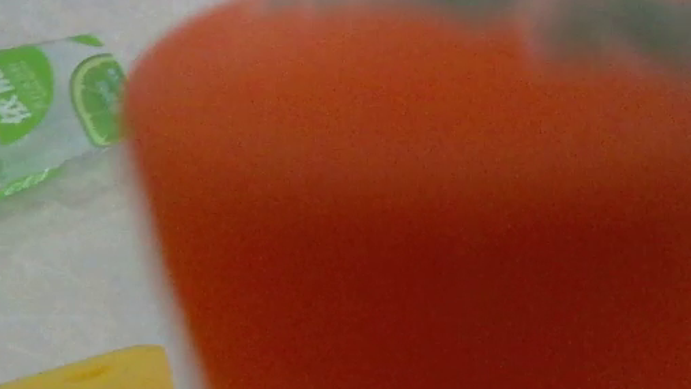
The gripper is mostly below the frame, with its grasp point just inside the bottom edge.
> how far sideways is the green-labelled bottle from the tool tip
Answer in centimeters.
Left 15.2 centimetres
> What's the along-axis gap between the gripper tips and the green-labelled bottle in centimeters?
Around 15.3 centimetres
